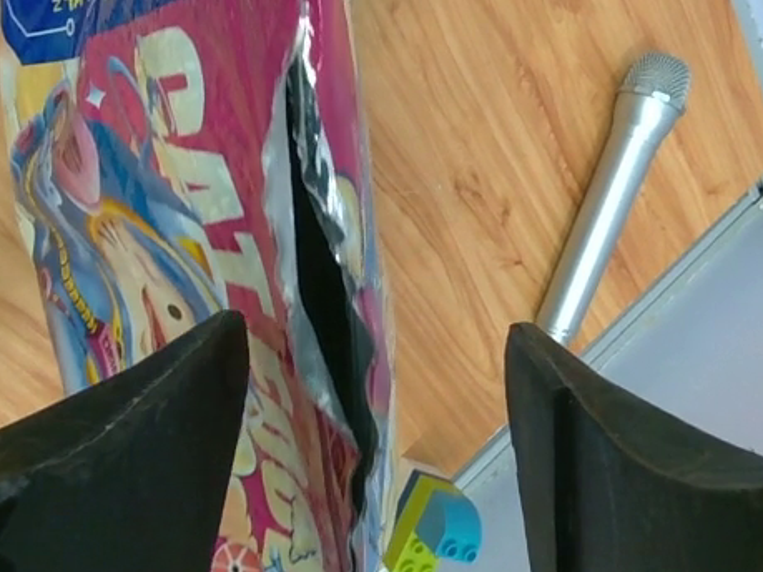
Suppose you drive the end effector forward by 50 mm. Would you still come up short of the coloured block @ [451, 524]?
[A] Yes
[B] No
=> [A] Yes
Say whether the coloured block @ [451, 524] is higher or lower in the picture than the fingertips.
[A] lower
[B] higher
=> [A] lower
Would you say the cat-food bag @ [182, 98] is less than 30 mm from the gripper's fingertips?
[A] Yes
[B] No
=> [B] No
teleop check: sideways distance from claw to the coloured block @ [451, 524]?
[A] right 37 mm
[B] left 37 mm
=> [A] right 37 mm
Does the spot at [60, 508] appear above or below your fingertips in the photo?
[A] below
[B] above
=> [A] below
